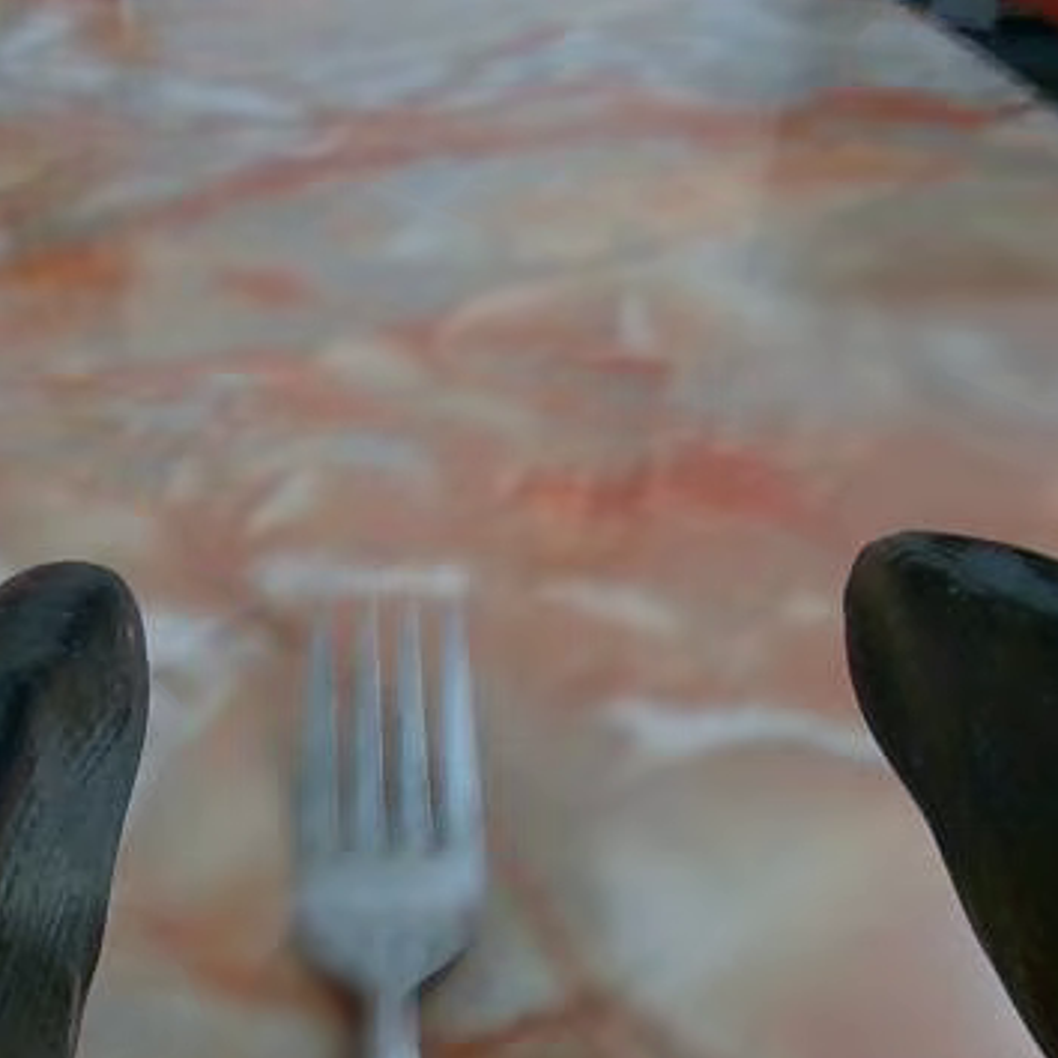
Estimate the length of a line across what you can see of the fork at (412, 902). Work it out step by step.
True span ≈ 2.3 cm
Endpoints: (294, 902), (482, 902)
Span in the image = 482 − 294 = 188 px
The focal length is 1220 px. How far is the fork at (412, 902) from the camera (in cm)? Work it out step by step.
Distance from the camera = focal length × true span / span in the image = 1220 × 2.3 / 188 = 14.9 cm
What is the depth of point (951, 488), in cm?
23.1
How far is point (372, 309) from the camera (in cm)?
29.7
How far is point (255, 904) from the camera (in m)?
0.15
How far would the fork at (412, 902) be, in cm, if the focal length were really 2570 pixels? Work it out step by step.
Distance from the camera = focal length × true span / span in the image = 2570 × 2.3 / 188 = 31.4 cm
